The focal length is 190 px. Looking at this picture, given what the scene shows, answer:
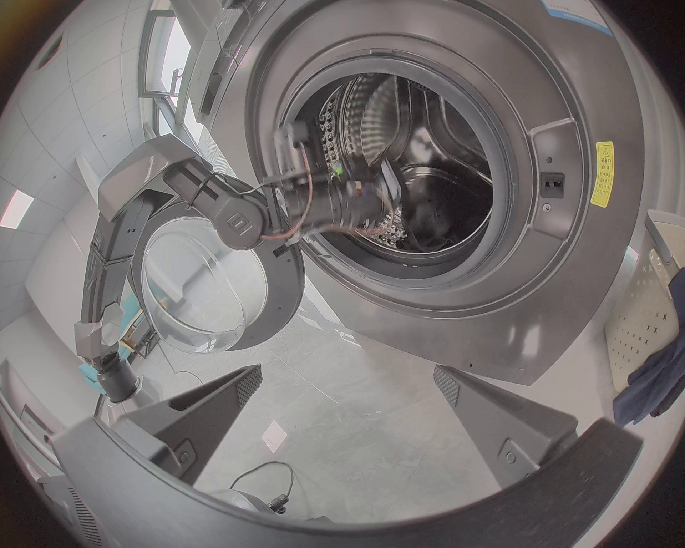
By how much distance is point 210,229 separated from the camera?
29.6 centimetres

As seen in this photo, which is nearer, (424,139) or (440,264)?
(440,264)

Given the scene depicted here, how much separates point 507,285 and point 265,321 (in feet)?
1.575

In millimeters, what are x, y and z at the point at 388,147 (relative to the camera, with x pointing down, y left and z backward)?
(-319, -115, -404)

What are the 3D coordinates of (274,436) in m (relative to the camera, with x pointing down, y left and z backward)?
(0.534, 0.223, -0.463)

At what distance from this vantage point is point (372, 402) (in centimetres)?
45.1

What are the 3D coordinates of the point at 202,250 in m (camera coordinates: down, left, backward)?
(-0.043, 0.259, -0.291)

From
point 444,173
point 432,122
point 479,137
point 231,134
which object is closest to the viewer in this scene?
point 479,137

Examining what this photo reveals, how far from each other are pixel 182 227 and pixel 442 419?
704mm

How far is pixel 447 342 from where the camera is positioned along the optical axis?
0.341m

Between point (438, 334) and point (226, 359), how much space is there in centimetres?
98.9

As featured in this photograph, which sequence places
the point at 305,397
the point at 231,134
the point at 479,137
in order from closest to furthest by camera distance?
the point at 479,137 < the point at 231,134 < the point at 305,397

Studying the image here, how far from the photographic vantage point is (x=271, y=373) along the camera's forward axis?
67.5cm

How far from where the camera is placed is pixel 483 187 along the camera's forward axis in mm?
339

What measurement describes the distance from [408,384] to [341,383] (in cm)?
20.6

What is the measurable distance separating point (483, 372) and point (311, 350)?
57.2 cm

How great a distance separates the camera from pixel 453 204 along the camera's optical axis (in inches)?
16.11

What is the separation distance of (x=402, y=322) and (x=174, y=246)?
0.500m

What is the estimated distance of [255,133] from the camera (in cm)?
23.3

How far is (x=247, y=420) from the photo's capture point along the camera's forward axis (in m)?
0.537

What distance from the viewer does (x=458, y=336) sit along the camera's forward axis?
30.6 centimetres

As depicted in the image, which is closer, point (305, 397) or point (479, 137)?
point (479, 137)

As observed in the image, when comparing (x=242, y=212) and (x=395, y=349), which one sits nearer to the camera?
(x=242, y=212)
